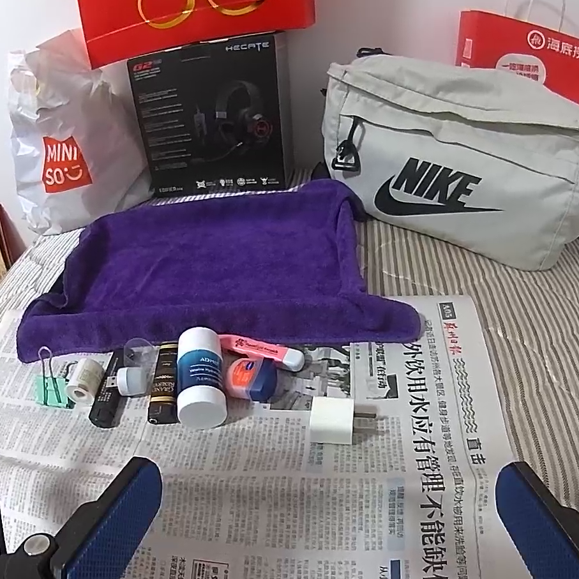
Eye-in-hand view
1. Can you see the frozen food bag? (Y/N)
N.
2. Give a pixel on the small Vaseline jar, and its distance along the optical axis in cm.
(251, 379), 28.4 cm
3. At which pixel can you see the white charger plug, and how far away, in cm?
(335, 421), 25.5 cm
4. is there a red paper bag here
(Y/N)
Y.
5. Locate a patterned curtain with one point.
Not visible.
